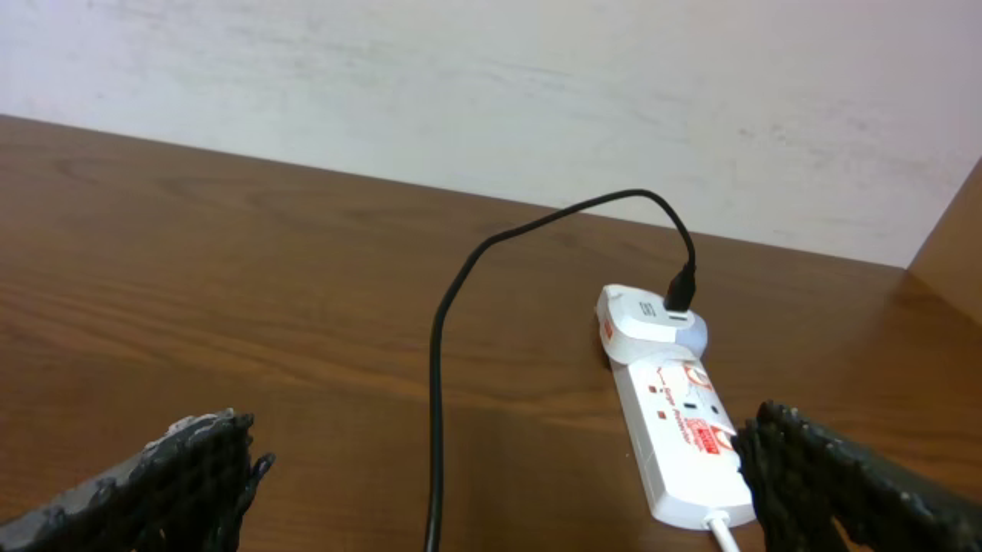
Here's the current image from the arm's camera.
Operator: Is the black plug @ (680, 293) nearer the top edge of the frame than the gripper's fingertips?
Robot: Yes
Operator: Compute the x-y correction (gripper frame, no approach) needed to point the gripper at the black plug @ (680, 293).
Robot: Right 13.2cm, then down 8.4cm
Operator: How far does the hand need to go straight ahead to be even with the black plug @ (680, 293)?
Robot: 23.5cm
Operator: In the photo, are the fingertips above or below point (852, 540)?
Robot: Above
